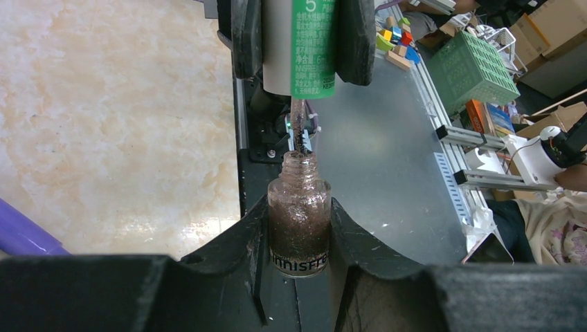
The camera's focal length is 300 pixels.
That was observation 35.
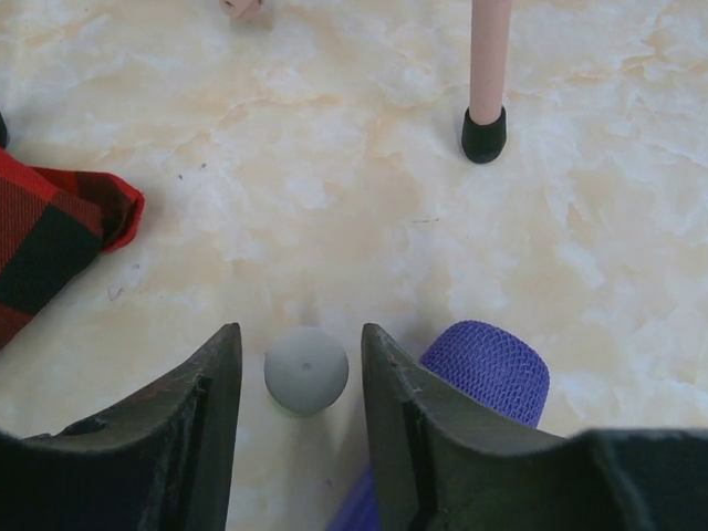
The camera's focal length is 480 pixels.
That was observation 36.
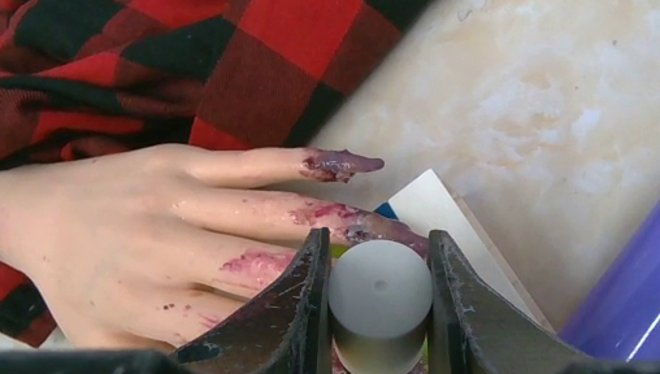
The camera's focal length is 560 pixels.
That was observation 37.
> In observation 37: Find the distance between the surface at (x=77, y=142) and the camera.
approx. 25.2 centimeters
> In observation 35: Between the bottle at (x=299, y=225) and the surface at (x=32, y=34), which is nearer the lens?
the bottle at (x=299, y=225)
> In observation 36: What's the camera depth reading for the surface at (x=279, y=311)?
approx. 19.8 centimeters
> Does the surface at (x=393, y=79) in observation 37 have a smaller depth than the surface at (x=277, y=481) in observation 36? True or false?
false
